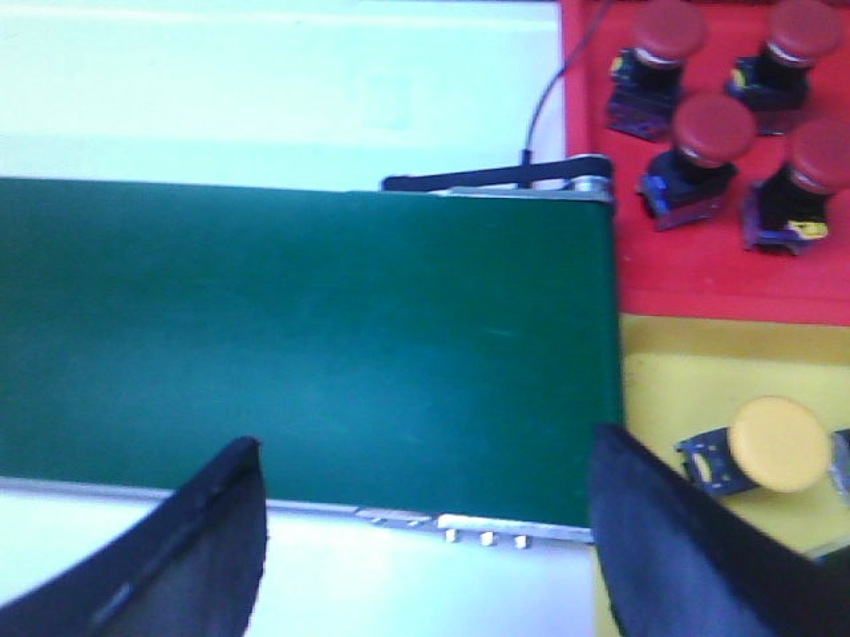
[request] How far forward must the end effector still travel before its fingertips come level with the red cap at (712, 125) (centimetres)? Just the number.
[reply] 23.0
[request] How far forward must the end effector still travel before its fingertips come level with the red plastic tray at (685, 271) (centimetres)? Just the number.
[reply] 25.7
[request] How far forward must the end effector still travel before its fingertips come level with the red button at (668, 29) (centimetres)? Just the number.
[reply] 26.9
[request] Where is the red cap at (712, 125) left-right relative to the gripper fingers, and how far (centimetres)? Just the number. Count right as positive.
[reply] 13.6
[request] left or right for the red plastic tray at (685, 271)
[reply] right
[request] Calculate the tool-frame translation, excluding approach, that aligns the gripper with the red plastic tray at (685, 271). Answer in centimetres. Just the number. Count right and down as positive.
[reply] (14.5, 4.2)
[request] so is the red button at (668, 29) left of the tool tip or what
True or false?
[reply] False.
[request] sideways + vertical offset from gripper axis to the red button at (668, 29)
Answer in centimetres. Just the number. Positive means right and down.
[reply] (12.2, -8.4)
